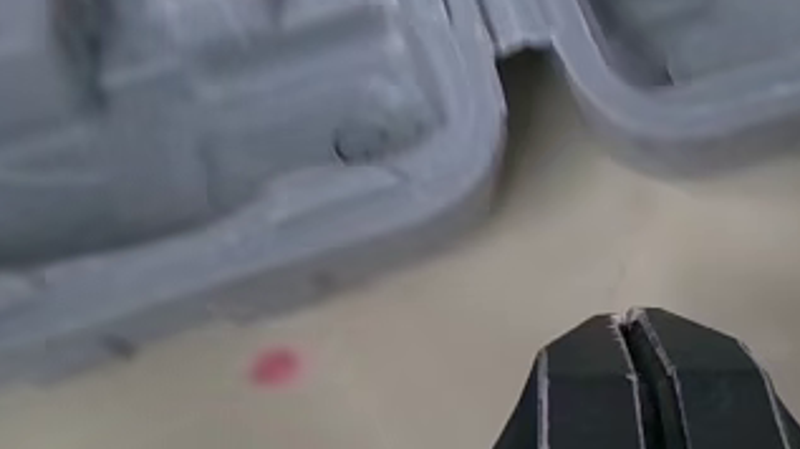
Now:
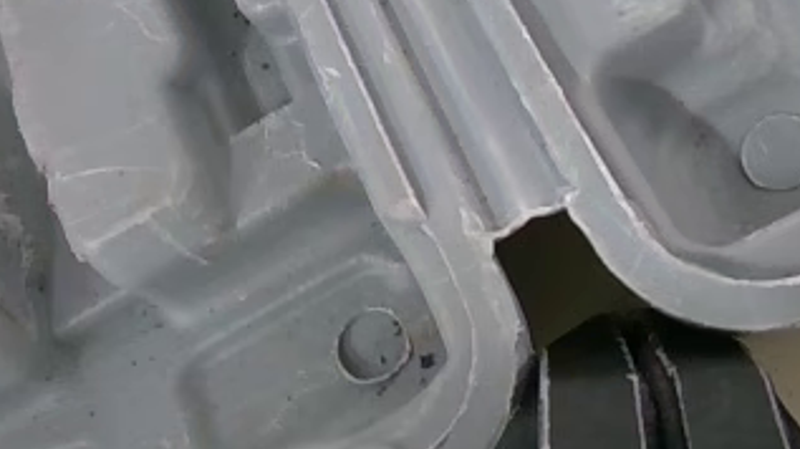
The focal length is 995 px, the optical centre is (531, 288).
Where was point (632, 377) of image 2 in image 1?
on the gripper
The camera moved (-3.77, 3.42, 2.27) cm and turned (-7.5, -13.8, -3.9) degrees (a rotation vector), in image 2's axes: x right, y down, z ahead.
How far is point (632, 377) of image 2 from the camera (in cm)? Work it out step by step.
In image 1: it moves with the camera, so can't triangulate
Depth by eye ≈ 8.3 cm
